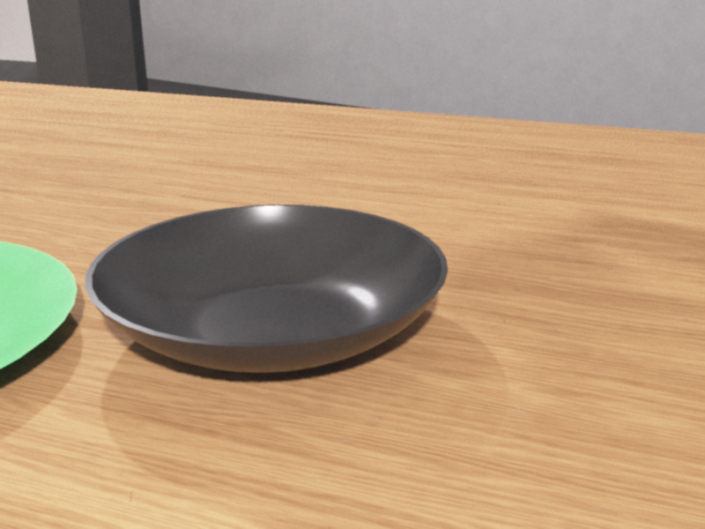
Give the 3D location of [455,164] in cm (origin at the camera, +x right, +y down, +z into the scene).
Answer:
(8.5, -8.3, 67.4)

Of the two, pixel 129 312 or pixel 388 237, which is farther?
pixel 388 237

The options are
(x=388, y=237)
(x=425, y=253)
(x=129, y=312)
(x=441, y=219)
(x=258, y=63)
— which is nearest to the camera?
(x=129, y=312)

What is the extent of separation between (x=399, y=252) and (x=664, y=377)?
0.144 metres

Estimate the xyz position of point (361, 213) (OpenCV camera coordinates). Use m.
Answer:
(0.005, -0.028, 0.453)

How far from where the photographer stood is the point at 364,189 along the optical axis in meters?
0.610

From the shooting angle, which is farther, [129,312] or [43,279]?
[43,279]

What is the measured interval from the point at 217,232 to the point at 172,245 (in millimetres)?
28

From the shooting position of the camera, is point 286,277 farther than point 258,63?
No

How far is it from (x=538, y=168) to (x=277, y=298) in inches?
12.53

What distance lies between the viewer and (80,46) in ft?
5.398

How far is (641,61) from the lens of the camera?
353.9 cm

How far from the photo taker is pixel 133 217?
553mm

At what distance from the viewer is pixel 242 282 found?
17.38 inches

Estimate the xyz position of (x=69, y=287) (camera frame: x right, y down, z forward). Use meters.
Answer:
(-0.141, 0.012, 0.405)

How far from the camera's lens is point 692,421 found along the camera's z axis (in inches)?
12.89

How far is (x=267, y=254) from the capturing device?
1.495ft

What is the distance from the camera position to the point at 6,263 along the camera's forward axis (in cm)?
44.4

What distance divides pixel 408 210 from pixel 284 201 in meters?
0.090

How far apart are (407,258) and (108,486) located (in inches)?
7.62

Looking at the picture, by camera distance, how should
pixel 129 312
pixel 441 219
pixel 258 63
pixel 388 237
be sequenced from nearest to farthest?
pixel 129 312 < pixel 388 237 < pixel 441 219 < pixel 258 63

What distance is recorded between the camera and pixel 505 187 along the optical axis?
2.020 ft

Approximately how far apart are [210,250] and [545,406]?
204 mm
